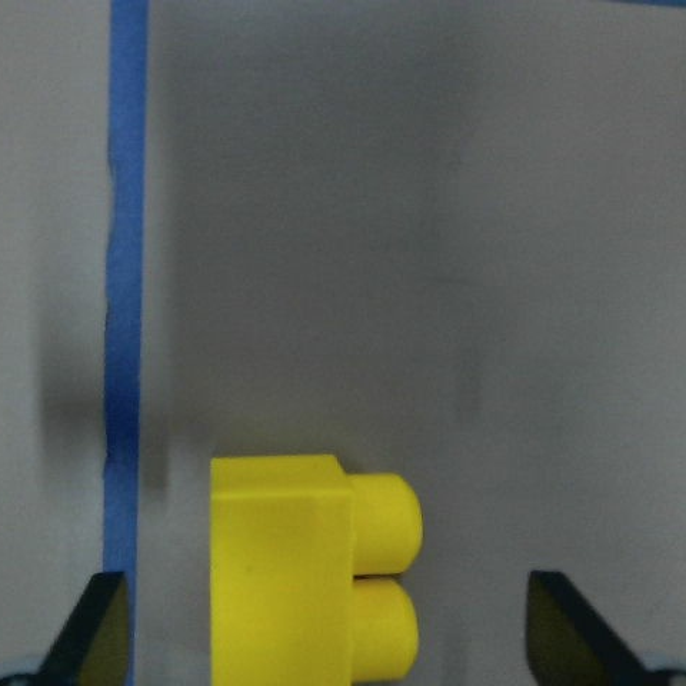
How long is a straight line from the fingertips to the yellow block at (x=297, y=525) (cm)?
1.8 centimeters
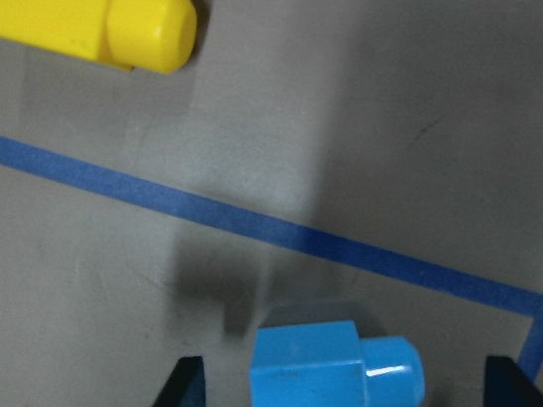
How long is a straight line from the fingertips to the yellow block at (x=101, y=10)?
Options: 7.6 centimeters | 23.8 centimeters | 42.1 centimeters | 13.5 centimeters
13.5 centimeters
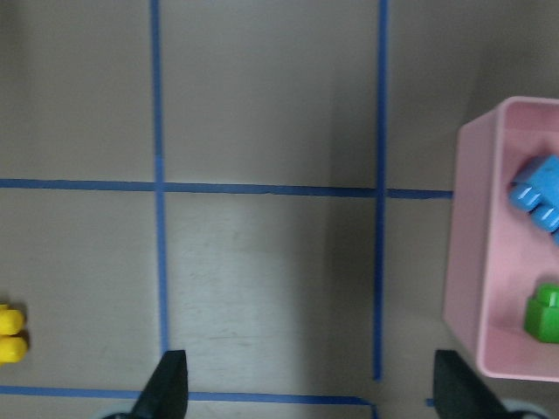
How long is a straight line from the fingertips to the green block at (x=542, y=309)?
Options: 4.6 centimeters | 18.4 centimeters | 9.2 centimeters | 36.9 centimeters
36.9 centimeters
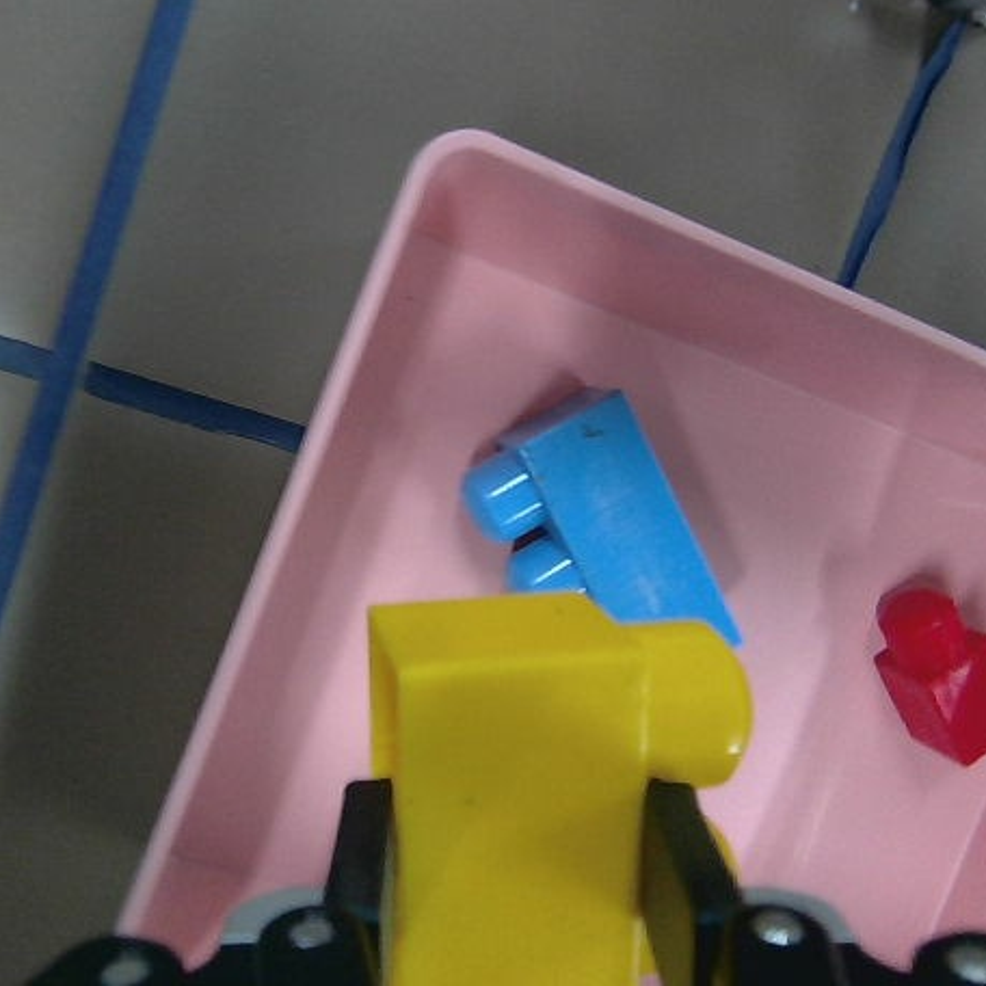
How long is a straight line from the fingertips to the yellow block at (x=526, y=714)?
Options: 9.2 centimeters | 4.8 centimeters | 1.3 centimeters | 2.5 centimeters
2.5 centimeters
